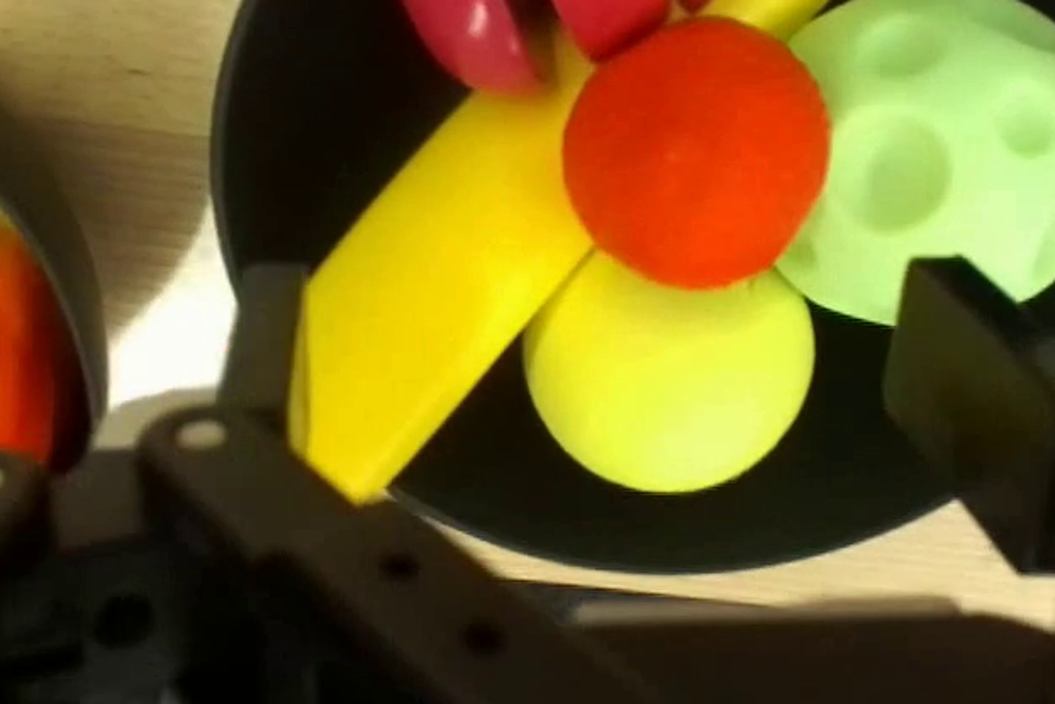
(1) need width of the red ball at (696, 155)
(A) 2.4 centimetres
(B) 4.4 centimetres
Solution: B
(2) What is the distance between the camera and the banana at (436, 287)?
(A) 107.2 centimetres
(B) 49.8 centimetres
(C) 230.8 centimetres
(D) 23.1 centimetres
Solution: D
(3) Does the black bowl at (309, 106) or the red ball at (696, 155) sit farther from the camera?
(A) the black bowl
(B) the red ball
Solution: A
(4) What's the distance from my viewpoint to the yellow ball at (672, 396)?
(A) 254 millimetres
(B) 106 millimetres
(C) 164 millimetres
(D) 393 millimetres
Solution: A
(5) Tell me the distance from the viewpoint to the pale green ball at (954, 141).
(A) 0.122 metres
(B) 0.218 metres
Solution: B
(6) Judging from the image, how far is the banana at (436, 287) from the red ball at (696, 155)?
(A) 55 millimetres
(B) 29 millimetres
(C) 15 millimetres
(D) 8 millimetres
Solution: A
